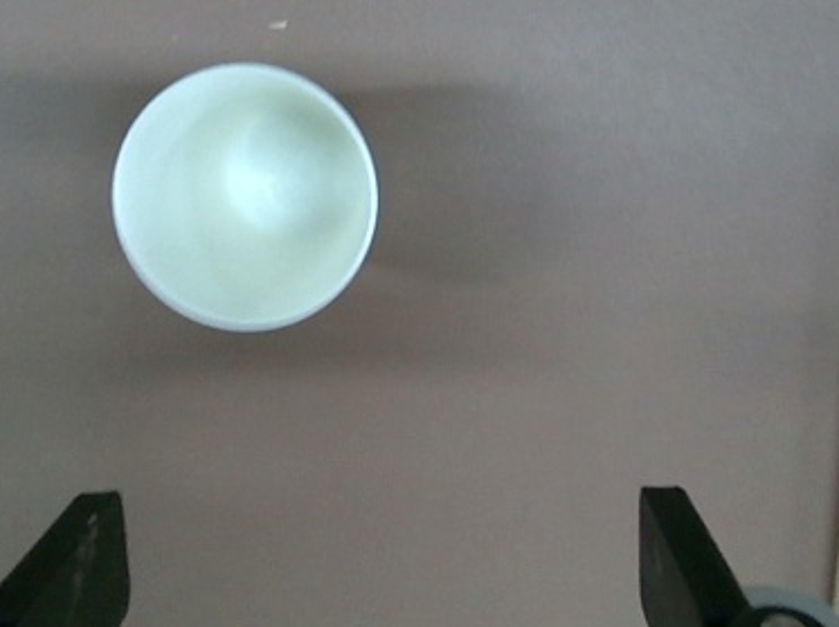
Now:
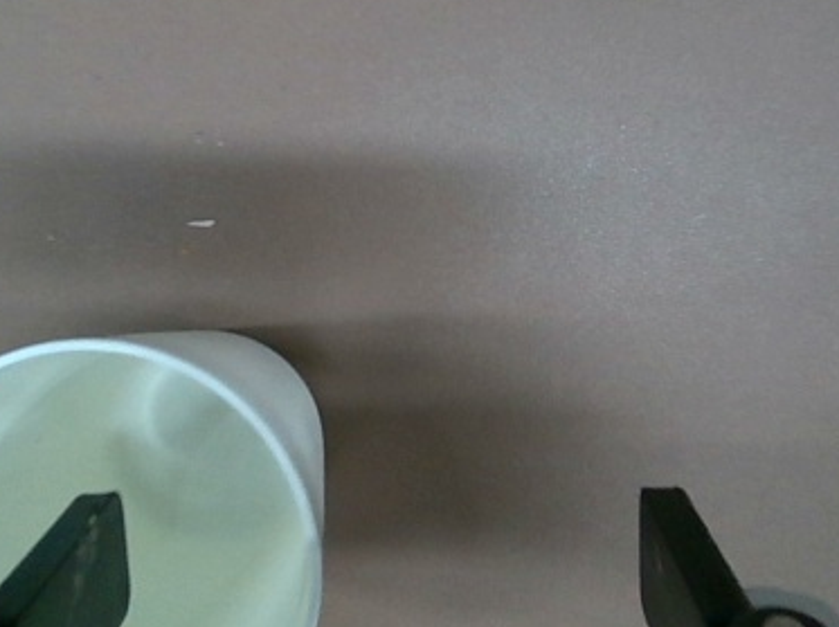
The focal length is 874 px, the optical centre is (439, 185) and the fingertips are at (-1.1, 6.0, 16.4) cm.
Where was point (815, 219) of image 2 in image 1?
[700, 11]
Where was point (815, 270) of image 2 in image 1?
[699, 47]
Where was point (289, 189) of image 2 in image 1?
out of view
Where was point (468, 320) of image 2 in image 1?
[462, 84]
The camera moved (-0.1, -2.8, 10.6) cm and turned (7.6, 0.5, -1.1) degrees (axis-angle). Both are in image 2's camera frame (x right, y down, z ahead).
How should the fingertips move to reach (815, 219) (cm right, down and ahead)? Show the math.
Match in image 1: (700, 11)
Lens distortion: small
Without the rotation = (700, 11) rotated by (-7.6, -0.5, 1.1) degrees = (690, 134)
Disparity in x = 690 - 815 = -125 px
Pixels from centre = 690 - 439 = 251 px
Depth = (focal length · move right - pixels from centre · move ahead) / disparity = (874 · (-0.1) - 251 · 10.6) / (-125) = (-87.4 - 2660.6) / (-125) = -2748 / (-125) = 22.0 cm
Right of the camera = (x - centre x) · depth / focal length = (815 - 439) · 22.0 / 874 = 9.5 cm
Down from the camera = (y - centre y) · depth / focal length = (219 - 185) · 22.0 / 874 = 0.9 cm
Offset = (right, down, depth) - fingertips = (9.5, 0.9, 22.0) - (-1.1, 6.0, 16.4) = (10.6, -5.1, 5.6) cm
Between the fingers? no
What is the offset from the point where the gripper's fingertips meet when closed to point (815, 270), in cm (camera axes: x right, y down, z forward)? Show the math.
Match in image 1: (699, 47)
Lens distortion: small
Without the rotation = (699, 47) rotated by (-7.6, -0.5, 1.1) degrees = (689, 169)
Disparity in x = 689 - 815 = -126 px
Pixels from centre = 689 - 439 = 250 px
Depth = (focal length · move right - pixels from centre · move ahead) / disparity = (874 · (-0.1) - 250 · 10.6) / (-126) = (-87.4 - 2650) / (-126) = -2737.4 / (-126) = 21.7 cm
Right of the camera = (x - centre x) · depth / focal length = (815 - 439) · 21.7 / 874 = 9.3 cm
Down from the camera = (y - centre y) · depth / focal length = (270 - 185) · 21.7 / 874 = 2.1 cm
Offset = (right, down, depth) - fingertips = (9.3, 2.1, 21.7) - (-1.1, 6.0, 16.4) = (10.4, -3.9, 5.3) cm
Between the fingers? no
